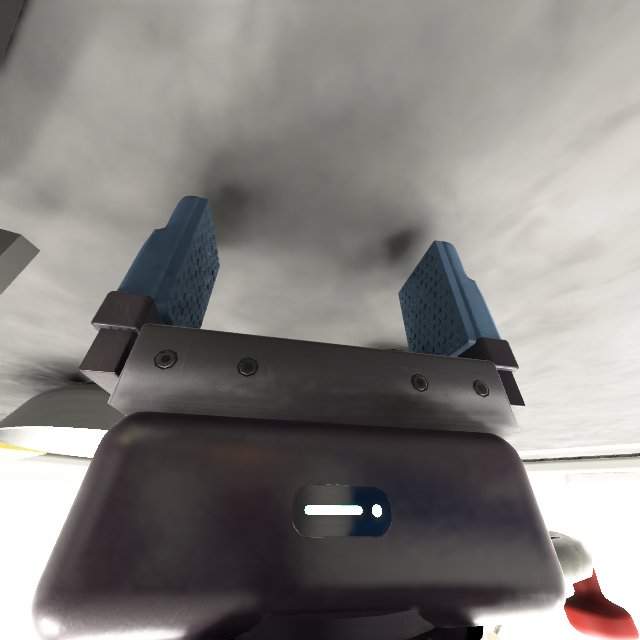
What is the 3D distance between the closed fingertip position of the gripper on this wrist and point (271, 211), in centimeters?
2.9

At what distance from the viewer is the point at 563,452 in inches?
46.59

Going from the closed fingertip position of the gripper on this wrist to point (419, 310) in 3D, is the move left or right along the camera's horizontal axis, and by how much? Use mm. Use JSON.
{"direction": "right", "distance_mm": 45}

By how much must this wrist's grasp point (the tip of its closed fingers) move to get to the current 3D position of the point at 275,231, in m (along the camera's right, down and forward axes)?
(-0.022, -0.012, 0.004)

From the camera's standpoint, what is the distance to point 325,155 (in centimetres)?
10.3

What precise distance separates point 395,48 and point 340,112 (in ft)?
0.071

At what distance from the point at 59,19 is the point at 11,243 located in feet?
0.245

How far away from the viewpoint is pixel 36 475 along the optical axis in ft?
3.559

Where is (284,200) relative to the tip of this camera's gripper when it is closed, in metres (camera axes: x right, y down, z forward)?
(-0.016, -0.021, -0.009)

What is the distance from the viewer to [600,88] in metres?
0.085

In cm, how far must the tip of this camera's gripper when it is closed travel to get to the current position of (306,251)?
1.7

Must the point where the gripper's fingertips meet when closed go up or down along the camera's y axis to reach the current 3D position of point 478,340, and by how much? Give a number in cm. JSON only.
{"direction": "down", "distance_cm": 3.8}

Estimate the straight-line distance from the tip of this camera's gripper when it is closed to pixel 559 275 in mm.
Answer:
139

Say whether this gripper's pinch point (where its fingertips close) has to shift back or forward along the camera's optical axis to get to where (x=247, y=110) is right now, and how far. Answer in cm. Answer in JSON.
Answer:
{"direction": "back", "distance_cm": 3.6}

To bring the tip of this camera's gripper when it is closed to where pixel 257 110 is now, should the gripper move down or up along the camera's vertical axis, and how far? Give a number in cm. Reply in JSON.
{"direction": "up", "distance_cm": 4.0}

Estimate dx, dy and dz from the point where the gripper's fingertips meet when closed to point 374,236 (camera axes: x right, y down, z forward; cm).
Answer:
(2.7, -1.0, 0.6)

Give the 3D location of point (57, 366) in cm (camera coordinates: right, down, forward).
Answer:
(-26.1, 4.6, 26.9)

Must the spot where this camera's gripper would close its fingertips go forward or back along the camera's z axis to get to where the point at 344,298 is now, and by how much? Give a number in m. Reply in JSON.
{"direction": "forward", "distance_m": 0.046}

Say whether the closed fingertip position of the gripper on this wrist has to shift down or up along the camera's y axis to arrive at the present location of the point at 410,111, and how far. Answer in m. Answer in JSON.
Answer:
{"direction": "up", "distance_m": 0.039}

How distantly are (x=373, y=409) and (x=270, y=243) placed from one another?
0.103m
